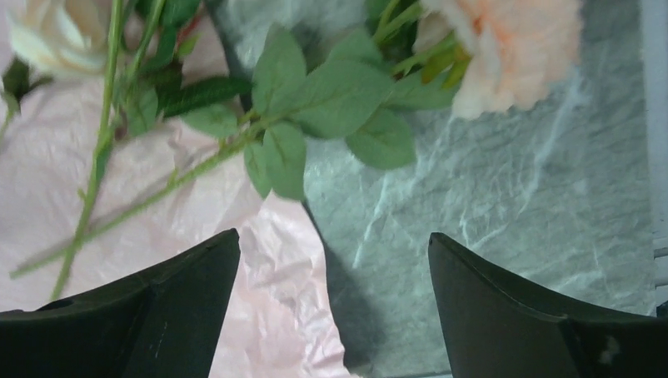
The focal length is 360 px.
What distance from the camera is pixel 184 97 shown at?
19.5 centimetres

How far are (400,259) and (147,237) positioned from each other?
0.633ft

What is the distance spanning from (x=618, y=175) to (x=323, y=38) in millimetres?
184

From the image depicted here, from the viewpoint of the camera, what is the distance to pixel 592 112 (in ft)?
0.61

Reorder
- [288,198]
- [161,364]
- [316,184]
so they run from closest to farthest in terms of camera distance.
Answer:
1. [161,364]
2. [288,198]
3. [316,184]

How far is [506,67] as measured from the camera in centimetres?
13.2

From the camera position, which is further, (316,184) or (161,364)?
(316,184)

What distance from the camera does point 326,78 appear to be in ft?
0.55

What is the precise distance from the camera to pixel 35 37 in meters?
0.17

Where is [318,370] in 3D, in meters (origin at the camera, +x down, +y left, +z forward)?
(0.137, 0.012, 0.272)

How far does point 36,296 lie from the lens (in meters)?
0.35

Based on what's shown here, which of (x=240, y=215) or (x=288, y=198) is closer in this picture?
(x=288, y=198)

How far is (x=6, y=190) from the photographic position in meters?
0.28

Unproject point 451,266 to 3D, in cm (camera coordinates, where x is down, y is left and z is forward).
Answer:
(2.5, -3.7, 11.3)

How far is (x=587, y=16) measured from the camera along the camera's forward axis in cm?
16.5

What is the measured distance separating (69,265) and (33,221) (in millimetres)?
47

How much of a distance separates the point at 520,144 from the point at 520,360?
0.530 feet

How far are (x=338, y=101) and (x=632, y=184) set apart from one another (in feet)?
0.59

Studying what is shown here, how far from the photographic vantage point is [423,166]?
21.9 cm

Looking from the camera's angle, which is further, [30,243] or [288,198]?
[30,243]

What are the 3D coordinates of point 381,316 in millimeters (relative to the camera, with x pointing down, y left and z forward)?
(105, -39, 293)

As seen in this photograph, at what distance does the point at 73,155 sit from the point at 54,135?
1.6 cm

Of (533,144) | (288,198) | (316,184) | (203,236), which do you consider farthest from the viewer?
(203,236)
